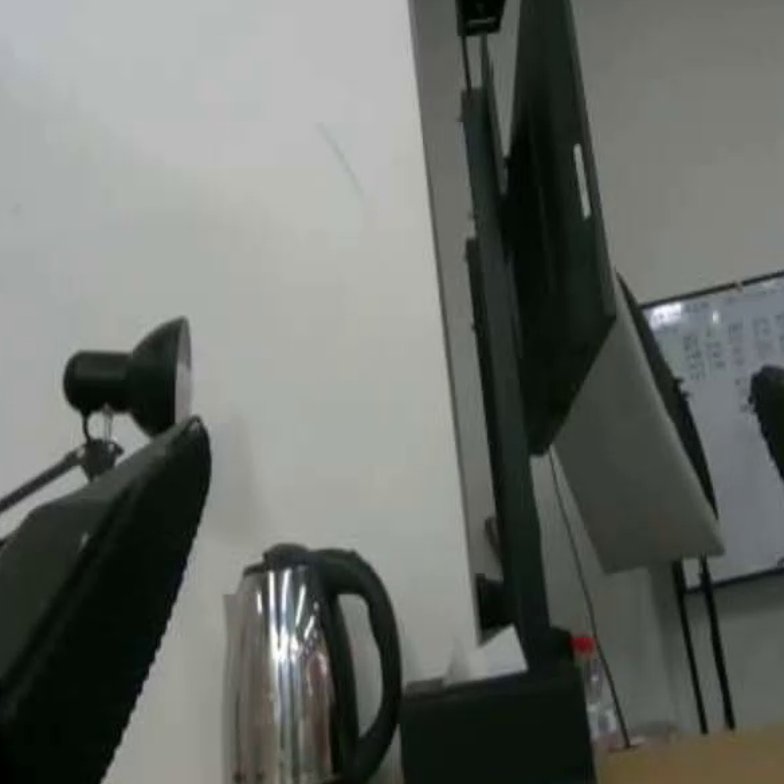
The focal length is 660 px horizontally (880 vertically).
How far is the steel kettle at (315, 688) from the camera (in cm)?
72.7
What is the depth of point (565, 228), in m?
0.93
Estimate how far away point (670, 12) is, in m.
3.09
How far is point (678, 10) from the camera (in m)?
3.09
